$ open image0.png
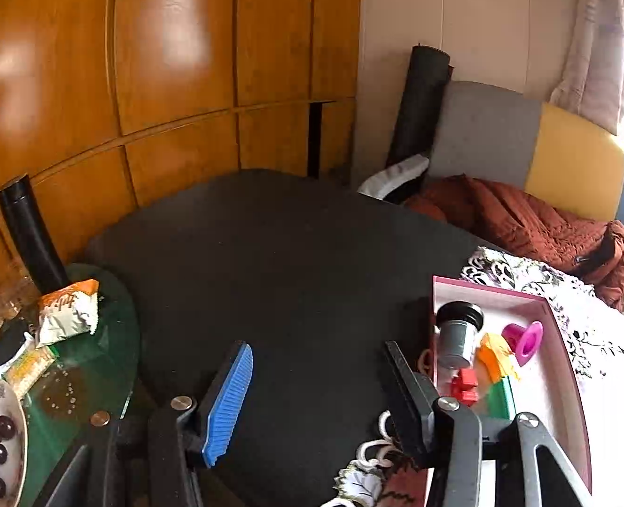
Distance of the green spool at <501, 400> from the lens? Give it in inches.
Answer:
8.0 inches
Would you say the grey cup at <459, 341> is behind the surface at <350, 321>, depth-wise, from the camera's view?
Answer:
No
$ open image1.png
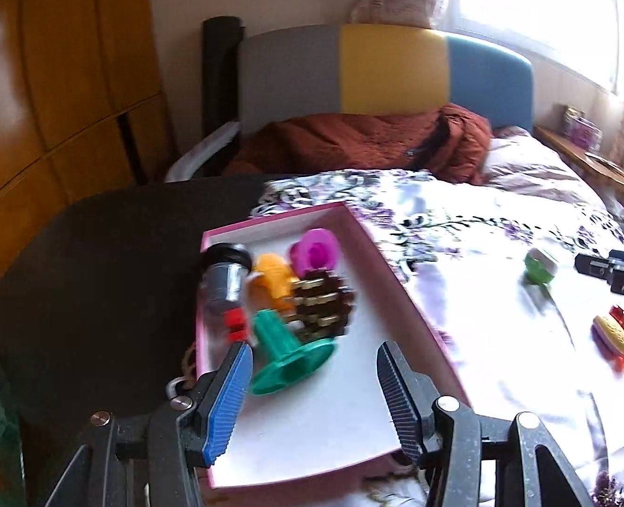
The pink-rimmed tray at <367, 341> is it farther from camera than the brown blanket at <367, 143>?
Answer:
No
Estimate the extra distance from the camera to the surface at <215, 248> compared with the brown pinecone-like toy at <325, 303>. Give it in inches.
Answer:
2.0 inches
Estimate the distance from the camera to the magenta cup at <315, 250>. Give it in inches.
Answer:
12.2 inches
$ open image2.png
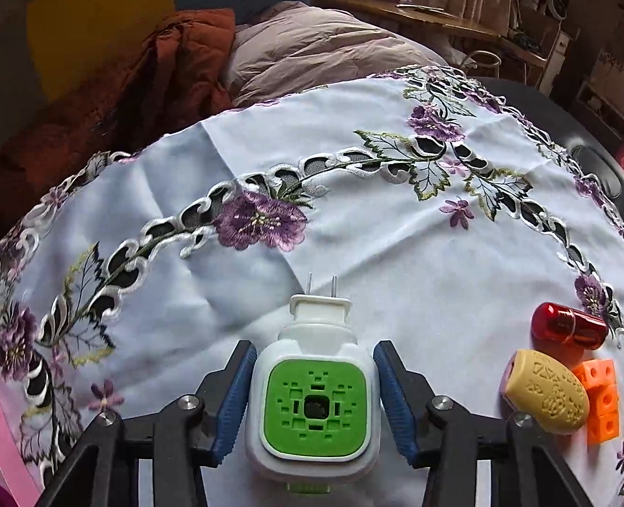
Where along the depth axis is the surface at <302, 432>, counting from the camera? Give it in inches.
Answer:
3.0 inches
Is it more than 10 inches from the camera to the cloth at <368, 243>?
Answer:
No
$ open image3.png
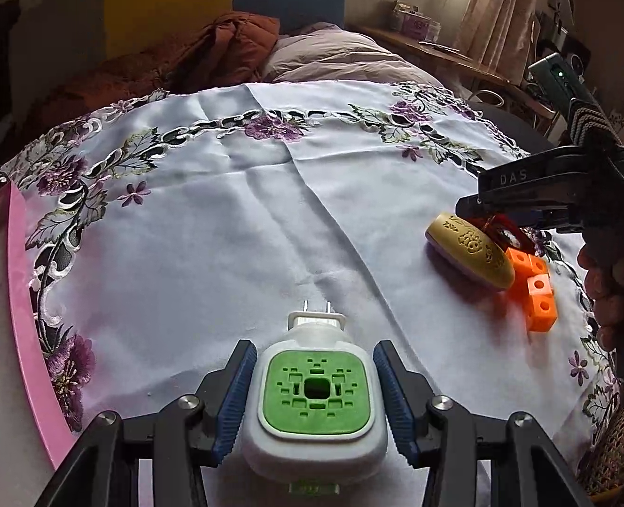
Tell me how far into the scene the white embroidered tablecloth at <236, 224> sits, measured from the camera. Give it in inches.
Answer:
7.5 inches
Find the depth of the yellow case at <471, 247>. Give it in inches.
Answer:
6.9 inches
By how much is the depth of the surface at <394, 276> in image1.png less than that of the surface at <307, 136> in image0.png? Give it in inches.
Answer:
35.1 inches
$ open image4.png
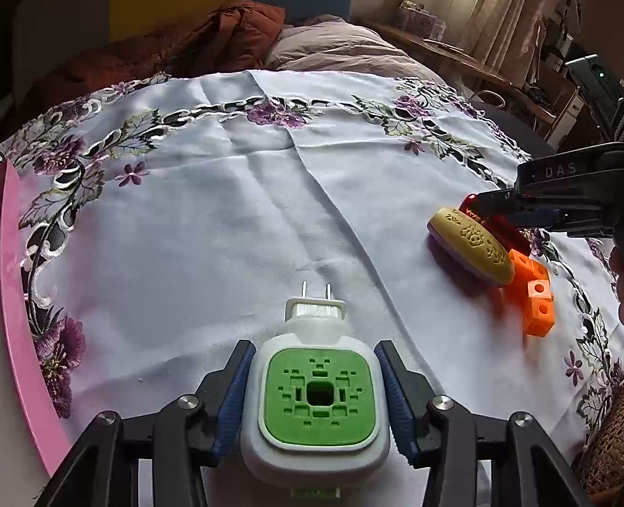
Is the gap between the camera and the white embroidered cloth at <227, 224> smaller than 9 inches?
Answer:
Yes
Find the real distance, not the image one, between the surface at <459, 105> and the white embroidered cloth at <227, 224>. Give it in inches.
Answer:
19.0 inches
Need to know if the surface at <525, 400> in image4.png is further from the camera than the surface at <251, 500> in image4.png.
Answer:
Yes
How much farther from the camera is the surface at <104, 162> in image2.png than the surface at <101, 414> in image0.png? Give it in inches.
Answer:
7.8 inches
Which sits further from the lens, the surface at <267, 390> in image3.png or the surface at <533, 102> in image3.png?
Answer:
The surface at <533, 102> in image3.png
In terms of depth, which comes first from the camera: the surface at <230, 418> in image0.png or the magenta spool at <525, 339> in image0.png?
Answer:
The surface at <230, 418> in image0.png
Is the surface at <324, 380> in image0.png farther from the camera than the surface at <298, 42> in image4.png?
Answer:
No
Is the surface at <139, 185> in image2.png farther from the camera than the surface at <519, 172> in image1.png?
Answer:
No
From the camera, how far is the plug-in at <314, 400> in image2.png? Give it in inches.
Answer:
3.4 inches
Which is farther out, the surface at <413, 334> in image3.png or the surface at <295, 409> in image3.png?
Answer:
The surface at <413, 334> in image3.png
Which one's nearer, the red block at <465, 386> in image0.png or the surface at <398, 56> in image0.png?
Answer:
The red block at <465, 386> in image0.png
